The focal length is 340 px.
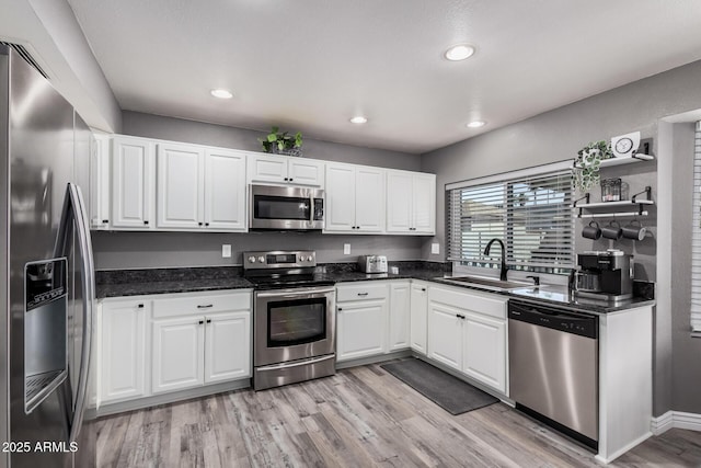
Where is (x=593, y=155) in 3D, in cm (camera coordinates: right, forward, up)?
(181, 254, 59)

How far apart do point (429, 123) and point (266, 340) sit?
263 cm

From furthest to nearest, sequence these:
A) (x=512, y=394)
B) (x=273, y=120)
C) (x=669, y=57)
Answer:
(x=273, y=120) > (x=512, y=394) > (x=669, y=57)

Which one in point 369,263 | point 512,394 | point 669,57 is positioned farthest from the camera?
point 369,263

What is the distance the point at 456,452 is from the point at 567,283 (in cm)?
164

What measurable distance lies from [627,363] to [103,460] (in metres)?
3.33

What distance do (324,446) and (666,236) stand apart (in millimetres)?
2764

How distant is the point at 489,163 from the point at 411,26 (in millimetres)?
2202

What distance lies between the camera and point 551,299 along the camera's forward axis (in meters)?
2.40

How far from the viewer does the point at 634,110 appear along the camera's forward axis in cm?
249

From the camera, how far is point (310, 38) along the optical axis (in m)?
2.01

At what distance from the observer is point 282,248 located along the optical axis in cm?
379

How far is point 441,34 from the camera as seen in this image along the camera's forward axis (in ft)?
6.40

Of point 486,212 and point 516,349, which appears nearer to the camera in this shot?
point 516,349

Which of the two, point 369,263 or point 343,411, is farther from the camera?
point 369,263

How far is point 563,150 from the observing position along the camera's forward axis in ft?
9.73

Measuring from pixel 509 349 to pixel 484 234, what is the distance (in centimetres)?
150

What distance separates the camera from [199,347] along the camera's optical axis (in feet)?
9.22

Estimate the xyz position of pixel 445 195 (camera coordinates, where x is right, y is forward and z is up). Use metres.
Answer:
(1.21, 4.36, 0.49)

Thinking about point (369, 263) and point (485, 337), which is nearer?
point (485, 337)

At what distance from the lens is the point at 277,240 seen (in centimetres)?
377

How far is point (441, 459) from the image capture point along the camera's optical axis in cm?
209

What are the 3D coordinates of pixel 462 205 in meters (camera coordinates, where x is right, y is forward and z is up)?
(1.38, 4.16, 0.35)
